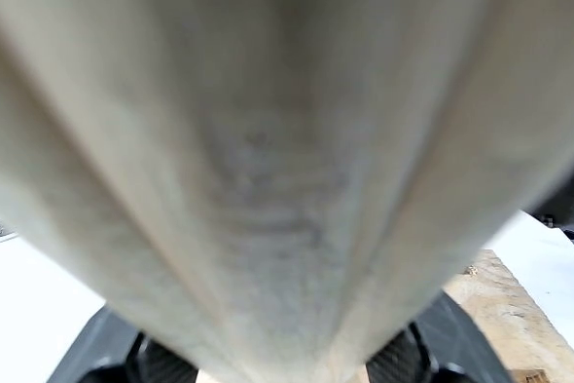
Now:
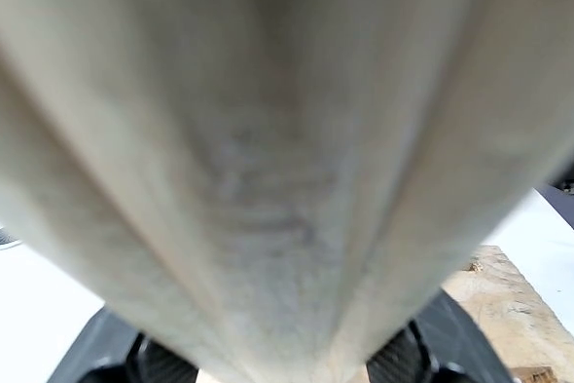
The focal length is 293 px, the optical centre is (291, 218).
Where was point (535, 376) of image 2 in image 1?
[528, 379]
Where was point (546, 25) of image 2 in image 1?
[552, 60]
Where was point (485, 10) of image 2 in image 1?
[495, 45]
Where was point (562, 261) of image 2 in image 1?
[555, 264]
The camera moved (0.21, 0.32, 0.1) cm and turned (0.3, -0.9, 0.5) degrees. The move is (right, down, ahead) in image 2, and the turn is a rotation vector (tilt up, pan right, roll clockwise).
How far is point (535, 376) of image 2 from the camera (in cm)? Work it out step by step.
Match in image 1: (528, 379)
Lens distortion: small
With the camera's turn undone = (528, 379) rotated by (-0.3, 0.9, -0.5) degrees = (538, 381)
Disparity in y = 381 - 376 = 5 px, too small to triangulate
Depth by eye: about 13.6 cm
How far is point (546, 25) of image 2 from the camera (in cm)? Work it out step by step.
Match in image 1: (552, 60)
Lens distortion: small
With the camera's turn undone = (552, 60) rotated by (-0.3, 0.9, -0.5) degrees = (558, 57)
Disparity in y = 57 - 25 = 32 px
Pixels from centre = 57 - 218 = -161 px
Depth = (focal length * move down - pixels from centre * move ahead) / disparity = (293 * 0.32 - (-161) * 0.1) / 32 = (93.76 - (-16.1)) / 32 = 109.86 / 32 = 3.4 cm
